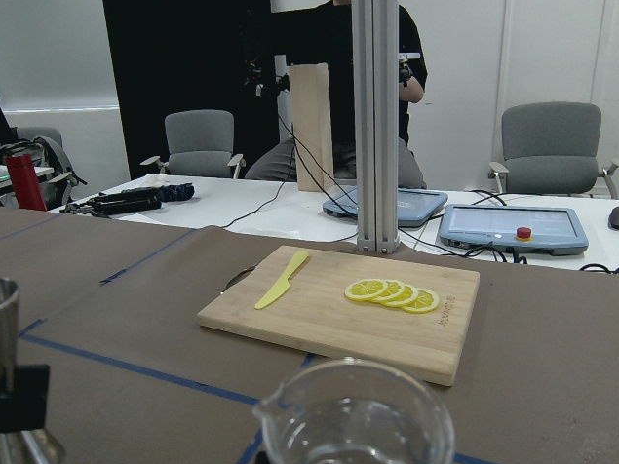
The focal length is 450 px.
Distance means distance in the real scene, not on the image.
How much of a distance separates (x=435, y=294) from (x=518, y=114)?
184.7 cm

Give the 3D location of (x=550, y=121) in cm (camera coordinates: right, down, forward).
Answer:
(112.8, -51.9, 210.5)

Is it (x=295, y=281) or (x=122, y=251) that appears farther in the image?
(x=122, y=251)

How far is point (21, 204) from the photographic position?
1.234 metres

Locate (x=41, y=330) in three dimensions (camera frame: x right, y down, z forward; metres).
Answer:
(-0.371, 0.137, 0.624)

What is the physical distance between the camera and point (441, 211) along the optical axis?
1214mm

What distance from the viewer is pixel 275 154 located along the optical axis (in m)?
1.756

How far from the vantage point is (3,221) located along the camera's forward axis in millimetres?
1087

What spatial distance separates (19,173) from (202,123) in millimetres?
1636

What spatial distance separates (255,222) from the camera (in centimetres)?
124.9

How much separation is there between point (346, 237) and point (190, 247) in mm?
399

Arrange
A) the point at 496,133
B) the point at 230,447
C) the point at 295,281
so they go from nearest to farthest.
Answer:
the point at 230,447, the point at 295,281, the point at 496,133

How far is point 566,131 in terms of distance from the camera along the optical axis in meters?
2.103

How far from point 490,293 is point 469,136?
2014 mm

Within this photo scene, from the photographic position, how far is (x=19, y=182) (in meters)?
1.217

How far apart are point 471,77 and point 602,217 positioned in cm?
145.4

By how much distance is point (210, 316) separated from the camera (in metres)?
0.593

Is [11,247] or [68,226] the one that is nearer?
[11,247]

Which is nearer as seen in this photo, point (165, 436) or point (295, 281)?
point (165, 436)

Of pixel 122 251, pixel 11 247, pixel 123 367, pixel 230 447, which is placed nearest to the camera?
pixel 230 447

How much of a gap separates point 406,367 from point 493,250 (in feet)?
1.885

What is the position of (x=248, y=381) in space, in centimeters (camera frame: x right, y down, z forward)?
(-6.7, 16.4, 49.5)

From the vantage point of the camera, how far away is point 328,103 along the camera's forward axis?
4.690 ft
